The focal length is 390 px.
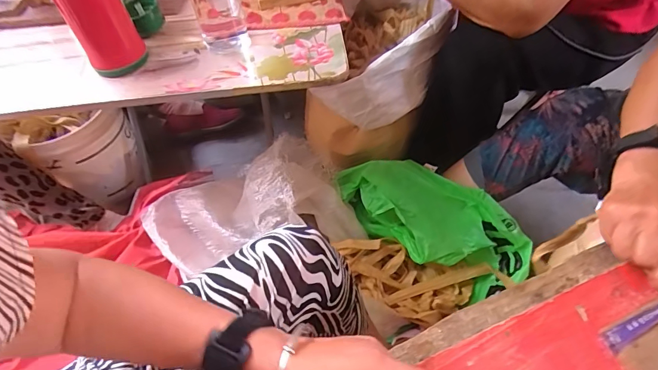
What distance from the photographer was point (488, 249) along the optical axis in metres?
0.808

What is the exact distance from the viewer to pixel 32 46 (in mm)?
697

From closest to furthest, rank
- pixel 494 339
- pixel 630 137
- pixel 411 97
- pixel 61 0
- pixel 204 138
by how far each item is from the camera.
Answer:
pixel 494 339 → pixel 630 137 → pixel 61 0 → pixel 411 97 → pixel 204 138

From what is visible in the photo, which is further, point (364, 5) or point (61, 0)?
point (364, 5)

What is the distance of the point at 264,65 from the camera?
59.3 centimetres

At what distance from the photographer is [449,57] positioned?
0.713m

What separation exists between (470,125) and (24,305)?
754 mm

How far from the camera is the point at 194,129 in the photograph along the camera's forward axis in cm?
127.9

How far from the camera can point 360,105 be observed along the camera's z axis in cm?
69.7

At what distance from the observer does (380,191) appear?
2.612ft

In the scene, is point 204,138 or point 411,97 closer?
point 411,97

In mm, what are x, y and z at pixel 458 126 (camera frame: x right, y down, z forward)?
(267, -121, 797)

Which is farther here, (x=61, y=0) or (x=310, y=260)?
(x=61, y=0)

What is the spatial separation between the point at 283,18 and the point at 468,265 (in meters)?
0.616

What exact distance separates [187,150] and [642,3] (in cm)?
118.5

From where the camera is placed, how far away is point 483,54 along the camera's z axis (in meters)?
0.685

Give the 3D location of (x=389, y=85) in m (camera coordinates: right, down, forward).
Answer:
(0.108, -0.179, 0.696)

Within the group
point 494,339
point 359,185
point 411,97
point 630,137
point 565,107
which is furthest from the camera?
point 359,185

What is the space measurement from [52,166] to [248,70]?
2.177 ft

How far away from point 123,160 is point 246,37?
2.097 feet

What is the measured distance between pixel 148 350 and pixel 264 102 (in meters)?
0.911

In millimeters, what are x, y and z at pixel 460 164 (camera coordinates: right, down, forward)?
(275, -43, 813)

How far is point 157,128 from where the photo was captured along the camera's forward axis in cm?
130.2
